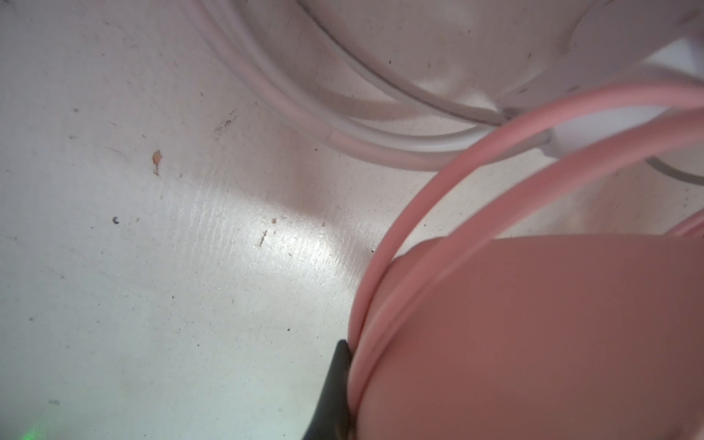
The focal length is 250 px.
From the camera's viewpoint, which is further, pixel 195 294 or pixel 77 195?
pixel 195 294

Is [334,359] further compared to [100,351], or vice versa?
[100,351]

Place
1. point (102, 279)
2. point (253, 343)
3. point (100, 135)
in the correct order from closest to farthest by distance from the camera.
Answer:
point (100, 135), point (102, 279), point (253, 343)

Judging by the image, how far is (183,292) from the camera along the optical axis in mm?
136

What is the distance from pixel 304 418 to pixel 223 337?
9.5 centimetres

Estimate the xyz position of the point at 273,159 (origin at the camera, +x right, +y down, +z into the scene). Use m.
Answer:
(-0.038, -0.025, 0.118)

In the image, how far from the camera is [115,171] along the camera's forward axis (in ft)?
0.360

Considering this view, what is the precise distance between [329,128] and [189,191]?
0.239 ft

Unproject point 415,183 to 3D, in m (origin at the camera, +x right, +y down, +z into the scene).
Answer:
(0.034, -0.017, 0.133)

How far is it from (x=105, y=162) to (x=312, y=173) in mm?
90

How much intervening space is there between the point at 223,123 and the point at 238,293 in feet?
0.284

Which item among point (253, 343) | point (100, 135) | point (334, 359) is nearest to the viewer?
point (334, 359)

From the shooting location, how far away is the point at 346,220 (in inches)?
5.29

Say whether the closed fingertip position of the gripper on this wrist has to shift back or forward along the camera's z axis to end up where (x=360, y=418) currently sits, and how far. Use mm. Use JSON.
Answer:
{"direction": "back", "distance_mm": 34}

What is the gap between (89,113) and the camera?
10.1 centimetres

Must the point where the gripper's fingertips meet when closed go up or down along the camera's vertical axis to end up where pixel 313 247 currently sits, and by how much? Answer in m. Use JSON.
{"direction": "up", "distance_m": 0.035}

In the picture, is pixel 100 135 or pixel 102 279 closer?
pixel 100 135

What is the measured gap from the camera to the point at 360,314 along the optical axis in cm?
8.1

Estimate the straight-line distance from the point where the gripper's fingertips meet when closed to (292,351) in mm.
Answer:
86

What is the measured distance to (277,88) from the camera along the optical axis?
107 mm

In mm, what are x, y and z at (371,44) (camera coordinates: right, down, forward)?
(8, -69, 106)

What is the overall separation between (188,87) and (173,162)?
0.032m

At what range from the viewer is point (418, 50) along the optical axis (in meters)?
0.109

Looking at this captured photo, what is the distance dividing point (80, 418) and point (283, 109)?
0.226 m

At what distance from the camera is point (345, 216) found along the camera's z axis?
13.4 centimetres

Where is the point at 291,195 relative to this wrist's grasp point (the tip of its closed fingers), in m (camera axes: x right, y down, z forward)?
(-0.030, -0.061, 0.031)

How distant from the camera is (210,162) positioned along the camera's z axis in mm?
114
